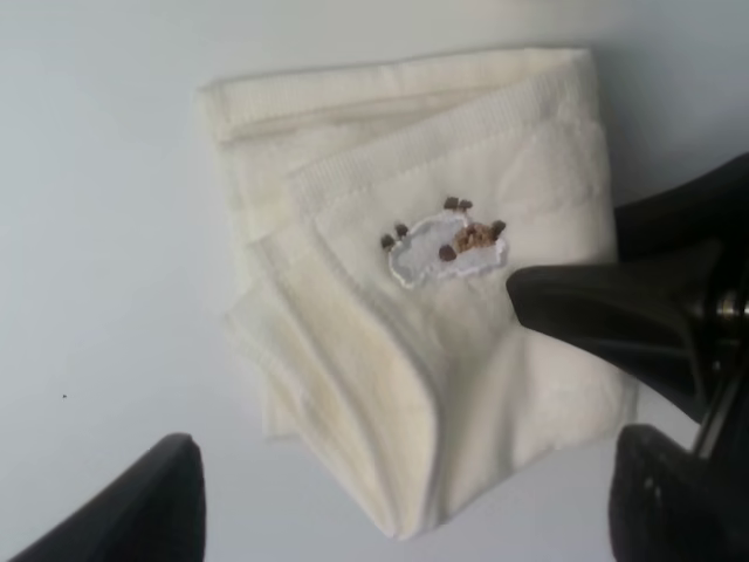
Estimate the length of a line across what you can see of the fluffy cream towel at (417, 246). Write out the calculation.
Physical size: about 16.5 cm
Edges: (397, 65), (448, 516)
Size in pixels = sqrt((448 - 397)^2 + (516 - 65)^2) = 454 px
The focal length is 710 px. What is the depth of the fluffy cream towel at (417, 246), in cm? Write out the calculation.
Distance = focal length * physical size / size in pixels = 710 * 16.5 / 454 = 25.8 cm
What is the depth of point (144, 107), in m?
0.244
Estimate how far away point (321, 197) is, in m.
0.238
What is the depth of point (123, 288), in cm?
26.1
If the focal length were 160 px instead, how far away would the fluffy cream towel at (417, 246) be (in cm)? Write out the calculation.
Distance = focal length * physical size / size in pixels = 160 * 16.5 / 454 = 5.8 cm
